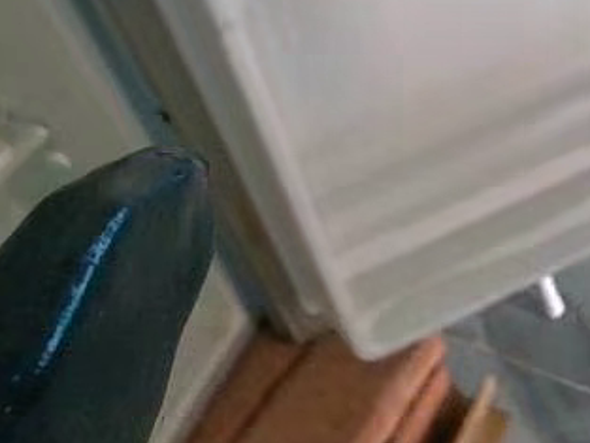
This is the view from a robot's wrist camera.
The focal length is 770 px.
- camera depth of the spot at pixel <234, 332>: 686 mm
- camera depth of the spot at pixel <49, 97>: 516 mm
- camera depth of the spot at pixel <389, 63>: 496 mm
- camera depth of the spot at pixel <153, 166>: 90 mm
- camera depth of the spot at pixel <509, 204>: 517 mm
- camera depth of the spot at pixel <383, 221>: 512 mm
